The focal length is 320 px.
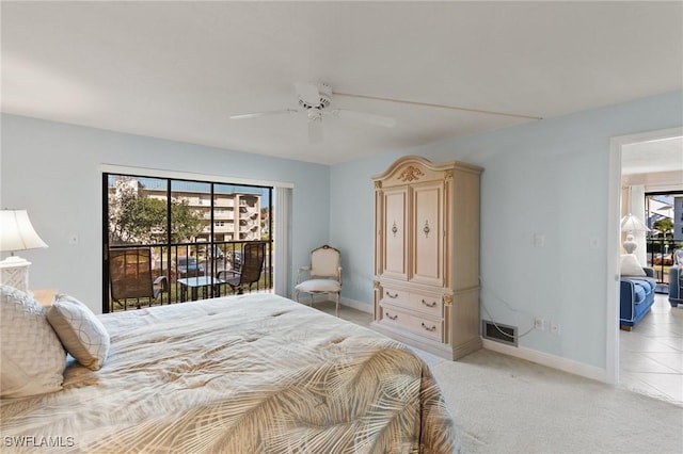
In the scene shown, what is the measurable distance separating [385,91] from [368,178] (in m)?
2.51

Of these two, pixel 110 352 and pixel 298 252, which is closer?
pixel 110 352

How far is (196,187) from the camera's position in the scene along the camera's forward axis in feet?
15.1

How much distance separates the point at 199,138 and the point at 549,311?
4.29 m

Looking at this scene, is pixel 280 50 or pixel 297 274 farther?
pixel 297 274

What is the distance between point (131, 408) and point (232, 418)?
1.18 ft

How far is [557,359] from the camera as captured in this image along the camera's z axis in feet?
10.1

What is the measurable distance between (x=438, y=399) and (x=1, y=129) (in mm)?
4375

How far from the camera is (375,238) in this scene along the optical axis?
4.20m

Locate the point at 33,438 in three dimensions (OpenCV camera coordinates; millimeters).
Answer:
(-959, 660, 1002)

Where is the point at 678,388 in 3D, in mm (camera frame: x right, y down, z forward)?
(2803, 1346, 2678)

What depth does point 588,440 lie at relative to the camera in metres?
2.04

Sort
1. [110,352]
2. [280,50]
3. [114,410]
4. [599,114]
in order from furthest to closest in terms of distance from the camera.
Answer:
[599,114] → [280,50] → [110,352] → [114,410]

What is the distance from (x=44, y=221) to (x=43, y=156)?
66 centimetres

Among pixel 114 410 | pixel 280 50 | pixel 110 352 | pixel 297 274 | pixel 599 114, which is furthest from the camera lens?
pixel 297 274

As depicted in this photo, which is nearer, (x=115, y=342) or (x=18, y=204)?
(x=115, y=342)

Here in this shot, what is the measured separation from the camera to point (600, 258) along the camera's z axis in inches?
113

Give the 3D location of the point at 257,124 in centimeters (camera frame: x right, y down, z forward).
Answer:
(-88, -108, 337)

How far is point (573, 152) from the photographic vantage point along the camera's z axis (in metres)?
3.00

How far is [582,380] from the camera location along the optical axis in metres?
2.83

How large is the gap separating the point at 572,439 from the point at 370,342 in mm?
1517

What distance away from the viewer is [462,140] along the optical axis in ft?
12.6

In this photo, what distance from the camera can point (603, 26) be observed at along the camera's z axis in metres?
1.69
